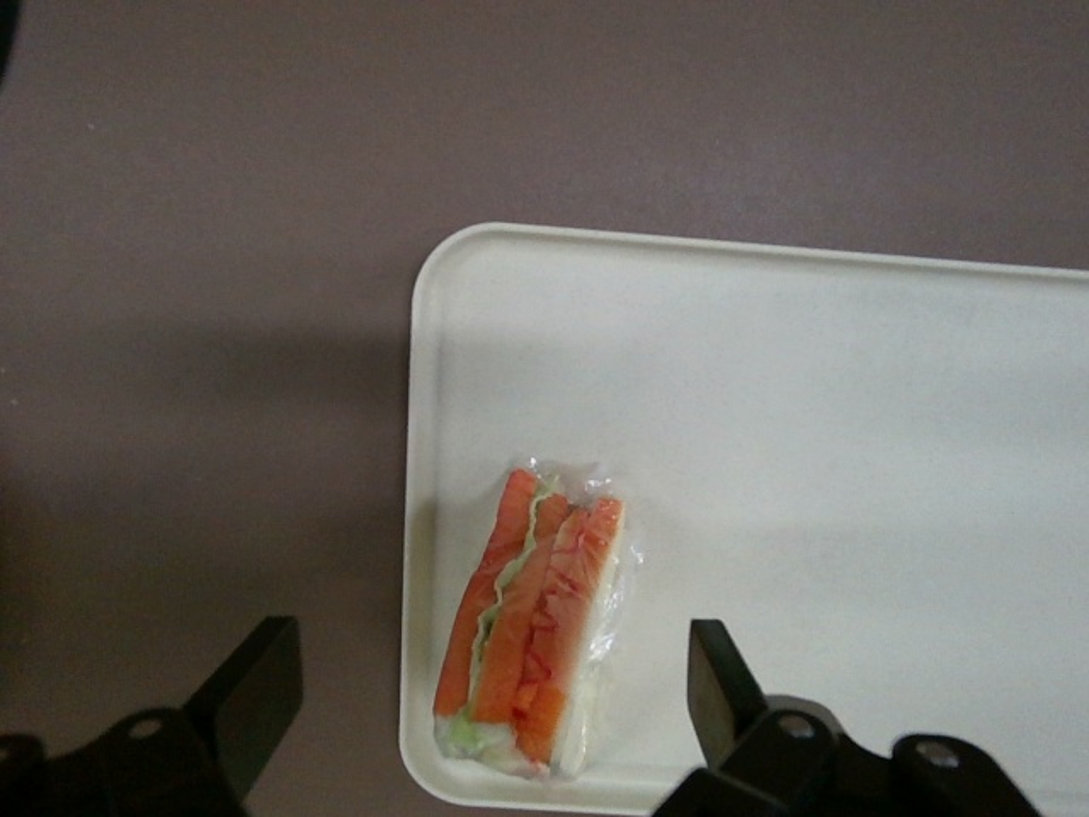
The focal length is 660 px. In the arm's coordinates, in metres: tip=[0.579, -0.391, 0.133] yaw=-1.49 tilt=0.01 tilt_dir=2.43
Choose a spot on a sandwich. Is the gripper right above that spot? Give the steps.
Sandwich: at (536, 634)
Going straight down, the gripper lands at: (519, 496)
Offset right in the image ≈ 0.009 m
Offset up in the image ≈ -0.031 m
Image right, in the arm's axes = (cos(yaw), sin(yaw)) = (cos(-1.49), sin(-1.49)) = (0.081, -0.997)
Image up, in the arm's axes = (-sin(yaw), cos(yaw)) = (0.997, 0.081)
Move = offset right × image right + offset up × image up = 0.009 × (0.081, -0.997) + (-0.031) × (0.997, 0.081) = (-0.030, -0.011) m
New position = tip + move = (0.579, -0.391) + (-0.030, -0.011) = (0.549, -0.402) m
Distance to move = √((-0.030)² + (-0.011)²) = 0.032 m
Lined up (within 0.02 m)? 0.032 ≥ 0.02, so no
